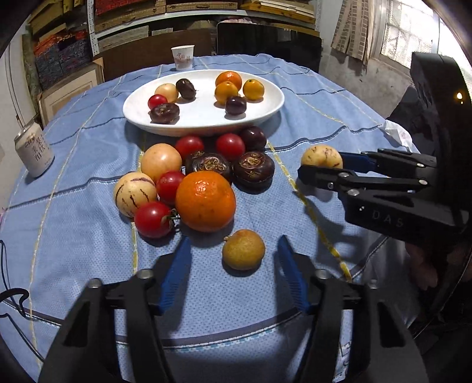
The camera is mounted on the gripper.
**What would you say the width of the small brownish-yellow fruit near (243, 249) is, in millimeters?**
approximately 28 millimeters

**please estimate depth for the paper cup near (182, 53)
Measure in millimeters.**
approximately 411 millimeters

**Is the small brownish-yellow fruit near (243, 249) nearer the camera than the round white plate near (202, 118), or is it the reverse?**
the small brownish-yellow fruit

